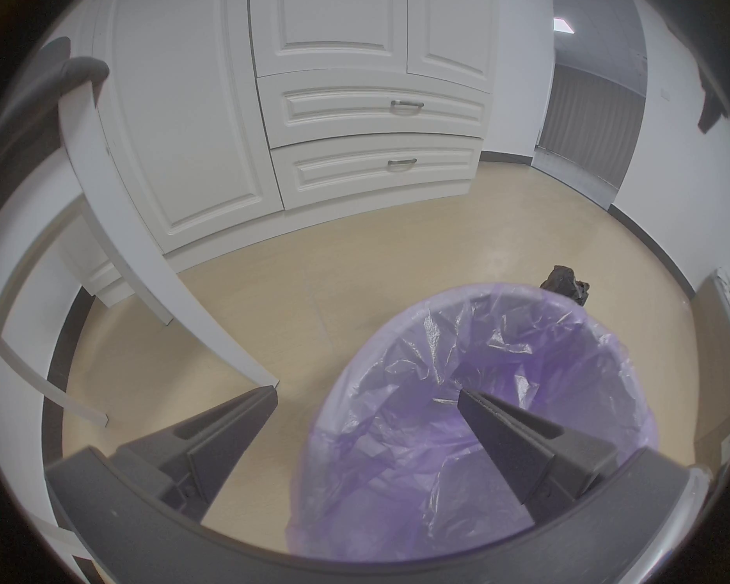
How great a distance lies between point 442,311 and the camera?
121mm

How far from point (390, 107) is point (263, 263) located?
0.571 meters

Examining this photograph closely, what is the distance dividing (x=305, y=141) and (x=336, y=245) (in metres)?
0.298

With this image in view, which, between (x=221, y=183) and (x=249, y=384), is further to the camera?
(x=221, y=183)

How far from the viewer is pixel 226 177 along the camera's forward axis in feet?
1.356

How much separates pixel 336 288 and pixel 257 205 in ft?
1.130

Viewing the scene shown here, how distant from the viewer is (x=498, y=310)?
0.422 feet

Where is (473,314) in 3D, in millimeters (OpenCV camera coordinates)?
(74, 15, 128)

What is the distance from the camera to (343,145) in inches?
19.17

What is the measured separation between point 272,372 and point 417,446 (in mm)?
295

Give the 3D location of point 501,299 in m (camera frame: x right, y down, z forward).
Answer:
(0.097, 0.005, 0.126)

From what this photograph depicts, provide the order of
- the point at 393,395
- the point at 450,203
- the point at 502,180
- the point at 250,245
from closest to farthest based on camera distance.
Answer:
the point at 393,395 < the point at 250,245 < the point at 450,203 < the point at 502,180

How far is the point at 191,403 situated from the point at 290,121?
2.150ft

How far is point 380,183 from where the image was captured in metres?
0.624

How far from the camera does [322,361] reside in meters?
0.344

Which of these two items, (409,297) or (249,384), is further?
(409,297)

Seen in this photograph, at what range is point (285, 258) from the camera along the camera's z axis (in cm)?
53.5

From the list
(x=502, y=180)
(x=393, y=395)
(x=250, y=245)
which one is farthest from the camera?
(x=502, y=180)

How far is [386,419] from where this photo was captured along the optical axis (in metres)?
0.104

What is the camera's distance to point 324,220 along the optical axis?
2.140ft

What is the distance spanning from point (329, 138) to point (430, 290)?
0.477m

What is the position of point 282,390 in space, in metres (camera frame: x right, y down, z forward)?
(-0.139, 0.167, 0.307)

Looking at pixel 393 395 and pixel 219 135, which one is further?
pixel 219 135
